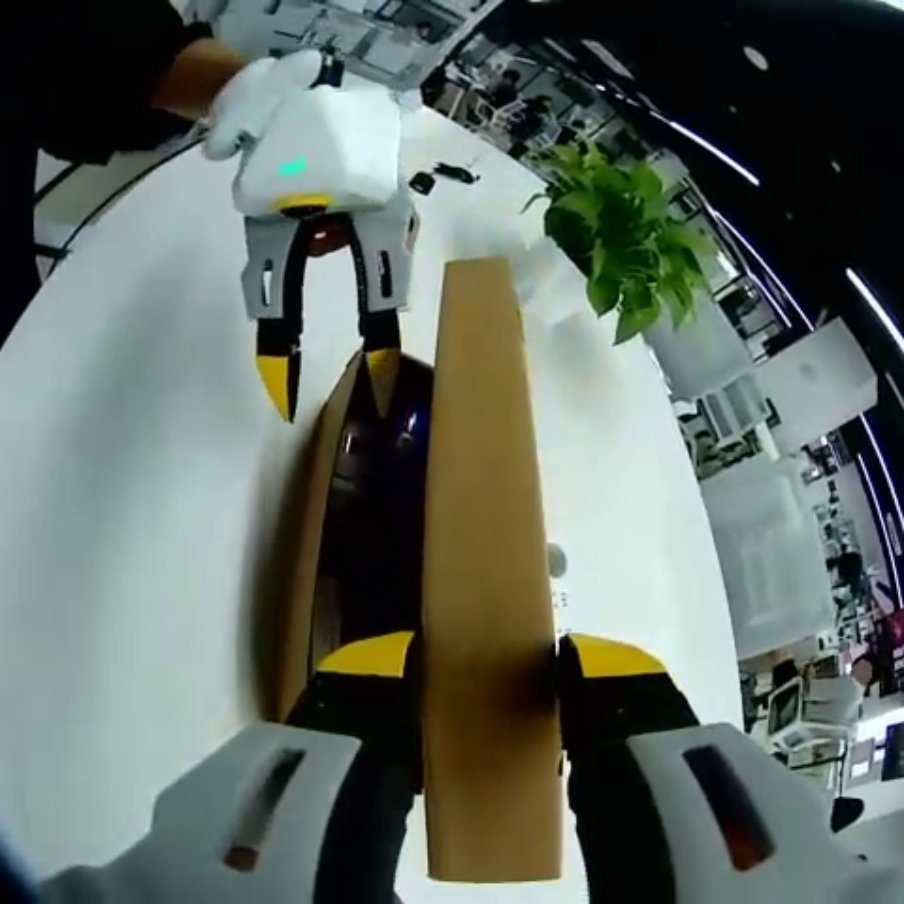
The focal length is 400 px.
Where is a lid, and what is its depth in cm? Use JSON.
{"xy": [484, 471], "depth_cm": 14.1}
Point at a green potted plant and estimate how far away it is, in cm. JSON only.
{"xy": [626, 236], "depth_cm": 48.8}
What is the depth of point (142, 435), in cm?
22.0
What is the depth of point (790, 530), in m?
0.74
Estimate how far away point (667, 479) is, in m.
0.73
